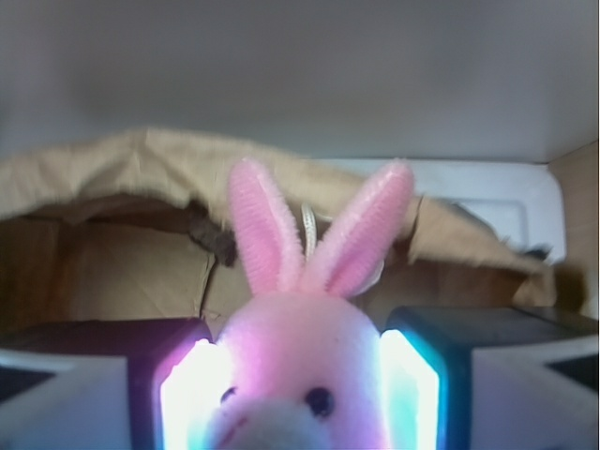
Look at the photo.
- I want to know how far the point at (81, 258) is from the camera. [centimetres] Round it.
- 22 centimetres
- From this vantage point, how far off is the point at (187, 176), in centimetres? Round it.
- 10 centimetres
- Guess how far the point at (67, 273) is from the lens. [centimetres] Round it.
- 21 centimetres
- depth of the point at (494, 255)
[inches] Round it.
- 3 inches
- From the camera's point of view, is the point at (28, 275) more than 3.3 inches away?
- yep
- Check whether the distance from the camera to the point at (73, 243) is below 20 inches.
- yep
